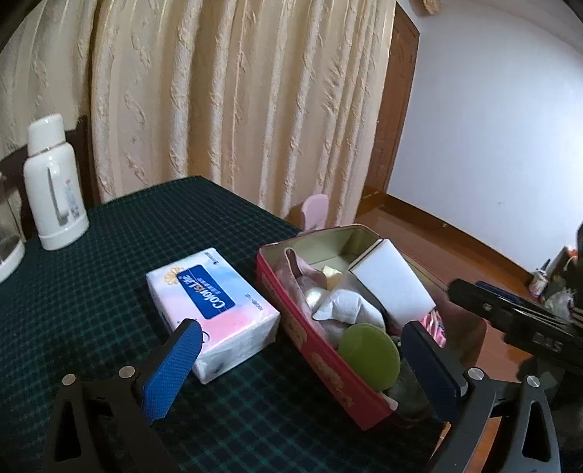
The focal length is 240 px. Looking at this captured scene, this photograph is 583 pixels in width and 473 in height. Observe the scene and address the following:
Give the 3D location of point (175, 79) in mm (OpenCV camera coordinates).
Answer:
(-319, -435, 504)

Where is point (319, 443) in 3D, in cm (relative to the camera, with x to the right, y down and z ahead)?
(2.2, 17.2, 14.5)

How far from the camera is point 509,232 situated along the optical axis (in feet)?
5.48

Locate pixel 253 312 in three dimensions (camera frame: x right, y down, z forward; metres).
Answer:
(-0.034, 0.066, 0.203)

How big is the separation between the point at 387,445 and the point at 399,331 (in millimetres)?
115

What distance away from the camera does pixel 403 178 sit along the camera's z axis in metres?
2.28

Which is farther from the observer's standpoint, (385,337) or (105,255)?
(105,255)

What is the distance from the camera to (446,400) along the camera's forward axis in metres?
0.06

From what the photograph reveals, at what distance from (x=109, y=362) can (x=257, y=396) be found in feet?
0.52

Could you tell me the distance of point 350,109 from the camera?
3.834 feet

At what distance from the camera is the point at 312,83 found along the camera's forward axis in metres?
0.89

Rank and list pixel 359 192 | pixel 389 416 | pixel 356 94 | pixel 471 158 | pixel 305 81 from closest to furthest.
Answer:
pixel 389 416, pixel 305 81, pixel 356 94, pixel 359 192, pixel 471 158

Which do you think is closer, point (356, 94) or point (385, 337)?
point (385, 337)

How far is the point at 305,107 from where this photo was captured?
3.058ft

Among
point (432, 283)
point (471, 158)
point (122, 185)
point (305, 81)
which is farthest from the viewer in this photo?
point (471, 158)

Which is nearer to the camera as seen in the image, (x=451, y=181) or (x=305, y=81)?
(x=305, y=81)

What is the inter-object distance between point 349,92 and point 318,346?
1.26m

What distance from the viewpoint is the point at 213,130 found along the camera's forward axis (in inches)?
26.57

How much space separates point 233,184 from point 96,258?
590 mm

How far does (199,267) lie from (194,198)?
30.7 centimetres

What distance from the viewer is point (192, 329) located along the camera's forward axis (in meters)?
0.10

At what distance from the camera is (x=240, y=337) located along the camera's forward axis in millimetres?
186

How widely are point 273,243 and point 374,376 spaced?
0.18m
